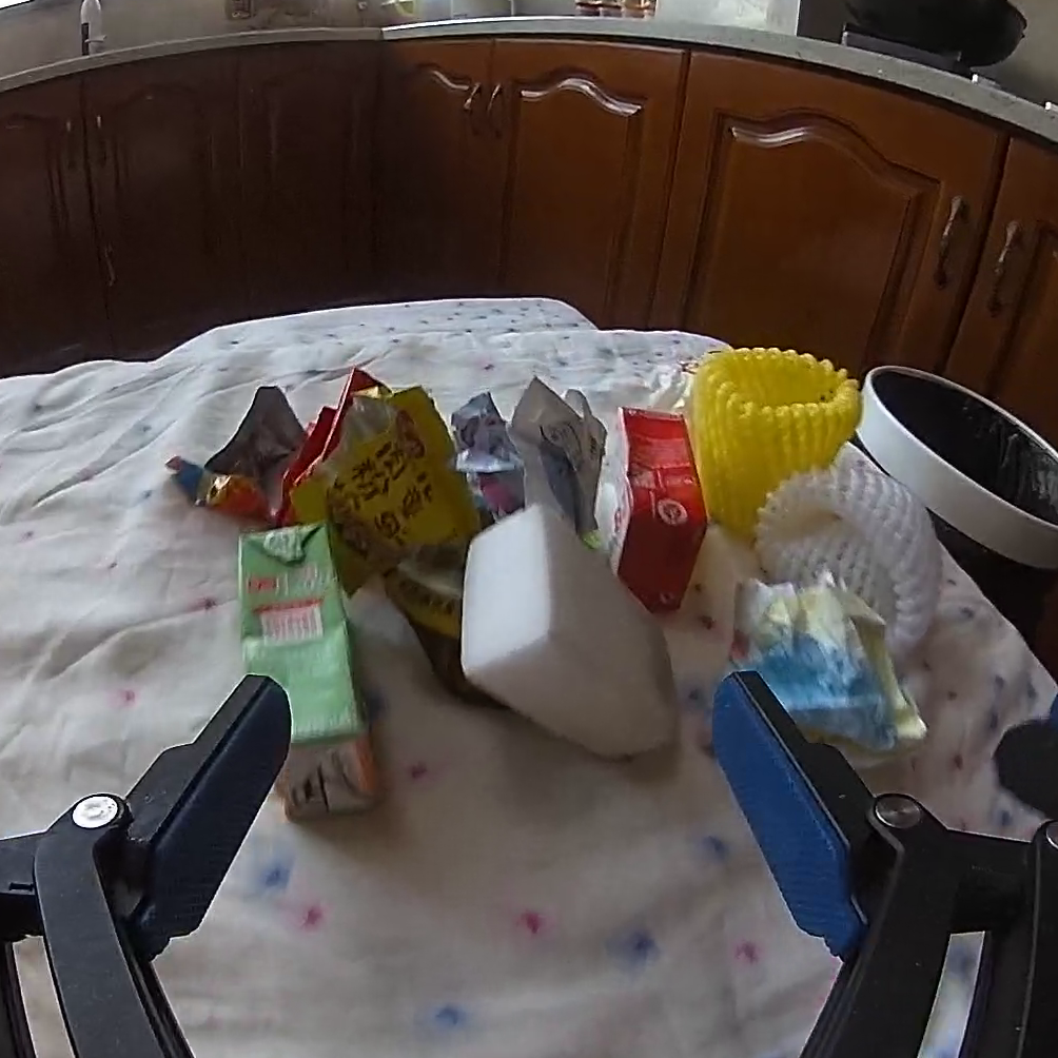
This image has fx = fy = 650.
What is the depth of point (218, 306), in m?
1.41
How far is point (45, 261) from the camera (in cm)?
108.3
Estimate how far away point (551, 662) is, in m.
0.16
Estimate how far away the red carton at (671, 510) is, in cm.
24.9
